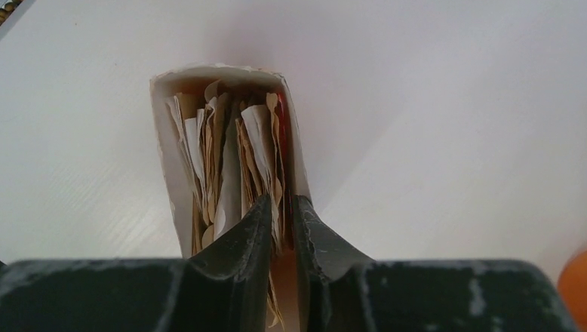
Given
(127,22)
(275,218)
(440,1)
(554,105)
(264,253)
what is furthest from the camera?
(554,105)

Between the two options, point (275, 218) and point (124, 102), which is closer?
point (275, 218)

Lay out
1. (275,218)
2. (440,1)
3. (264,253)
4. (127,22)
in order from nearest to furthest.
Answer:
(264,253), (275,218), (127,22), (440,1)

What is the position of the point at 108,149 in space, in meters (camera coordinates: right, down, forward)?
(-0.146, -0.013, 0.249)

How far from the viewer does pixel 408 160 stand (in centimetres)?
28.4

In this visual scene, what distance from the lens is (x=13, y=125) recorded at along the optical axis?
0.780ft

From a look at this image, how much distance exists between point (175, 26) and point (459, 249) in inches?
12.28

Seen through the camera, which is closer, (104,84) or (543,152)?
(104,84)

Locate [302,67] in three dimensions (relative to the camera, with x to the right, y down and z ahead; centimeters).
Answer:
(0.7, -8.0, 26.2)

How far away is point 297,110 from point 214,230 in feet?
0.462

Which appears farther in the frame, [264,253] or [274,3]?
[274,3]

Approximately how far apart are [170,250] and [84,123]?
0.121 metres

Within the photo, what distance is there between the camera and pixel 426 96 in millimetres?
279

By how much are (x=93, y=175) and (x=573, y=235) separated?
0.437 metres

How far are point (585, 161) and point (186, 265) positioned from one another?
39.5 cm

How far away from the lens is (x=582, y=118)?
0.302 meters

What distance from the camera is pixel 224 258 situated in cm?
7.8

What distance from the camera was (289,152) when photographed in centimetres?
15.0

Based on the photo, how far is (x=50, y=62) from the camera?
236 millimetres

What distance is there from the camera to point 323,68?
0.264 metres

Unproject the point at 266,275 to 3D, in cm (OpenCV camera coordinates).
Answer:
(-0.9, 3.8, 11.3)

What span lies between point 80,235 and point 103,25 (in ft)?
0.541

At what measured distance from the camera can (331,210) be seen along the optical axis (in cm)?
28.1
